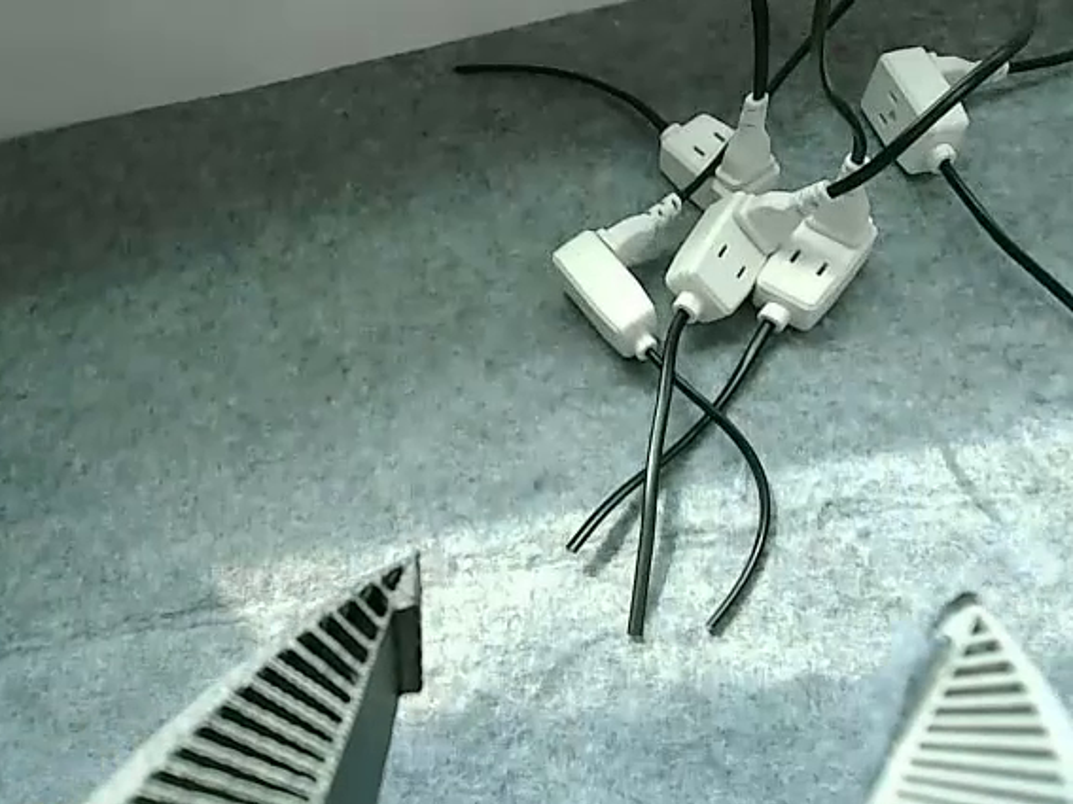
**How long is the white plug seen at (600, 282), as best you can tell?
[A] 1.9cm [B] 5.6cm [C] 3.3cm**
[B] 5.6cm

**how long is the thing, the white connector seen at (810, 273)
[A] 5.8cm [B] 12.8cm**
[A] 5.8cm

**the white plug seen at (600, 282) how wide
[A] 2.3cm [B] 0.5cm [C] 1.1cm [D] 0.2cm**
[A] 2.3cm

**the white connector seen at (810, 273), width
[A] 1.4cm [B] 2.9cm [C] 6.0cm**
[B] 2.9cm

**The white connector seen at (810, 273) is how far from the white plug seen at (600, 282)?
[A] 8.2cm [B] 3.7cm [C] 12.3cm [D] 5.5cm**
[A] 8.2cm

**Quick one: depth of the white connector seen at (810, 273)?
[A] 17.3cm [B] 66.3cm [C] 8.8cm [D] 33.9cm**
[D] 33.9cm

